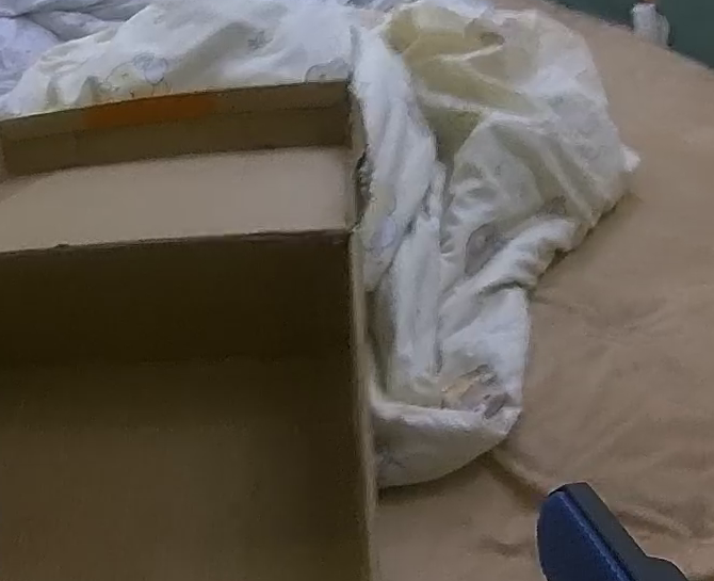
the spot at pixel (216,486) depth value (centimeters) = 35.0
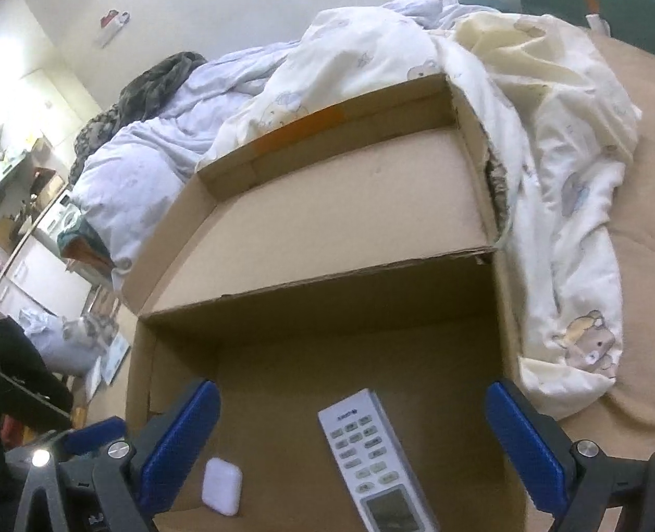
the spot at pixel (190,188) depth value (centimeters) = 34.5
